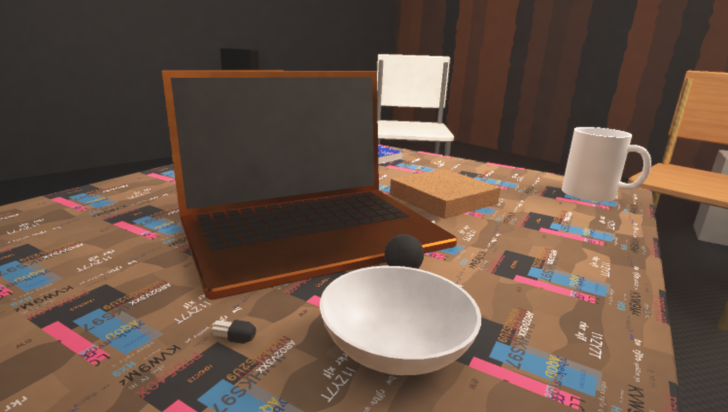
**Question:** Between the surface at (266, 259) and the surface at (522, 282), how far is it in mm?
**Answer:** 274

**Question:** How far does the bowl at (399, 319) lie from the point of view of this shot in mm?
**Answer:** 388

**Question:** Next, the distance between the plug at (234, 330) and the mug at (601, 163). [mm]
**Answer:** 627

**Question:** Camera-wise, the box at (444, 192) or the plug at (234, 330), which is closer?
**Answer:** plug

**Question:** Depth estimate for the mug at (601, 163), please. [mm]
**Answer:** 707

**Question:** Estimate the real-world distance between the surface at (257, 172) and the box at (444, 192). [mm]
**Answer:** 275

